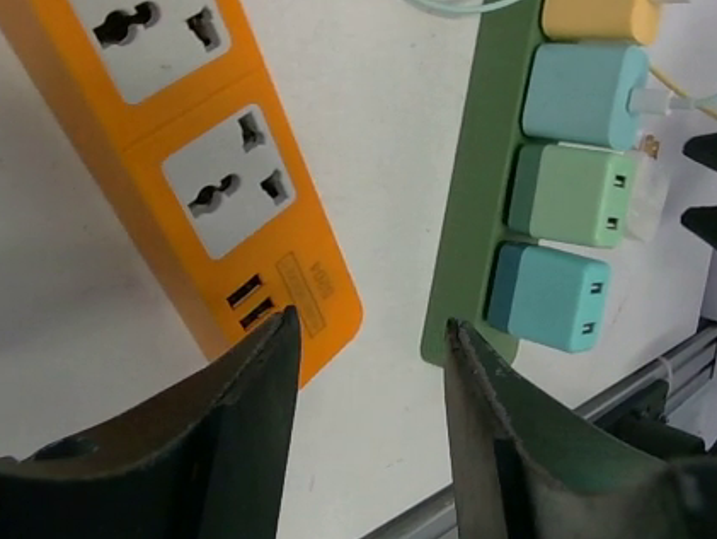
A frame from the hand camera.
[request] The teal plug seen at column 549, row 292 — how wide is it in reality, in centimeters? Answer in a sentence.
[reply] The span of the teal plug seen at column 549, row 292 from edge to edge is 5.0 cm.
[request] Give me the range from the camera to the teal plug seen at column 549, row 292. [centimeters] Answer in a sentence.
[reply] Seen from the camera, the teal plug seen at column 549, row 292 lies at a depth of 28.6 cm.
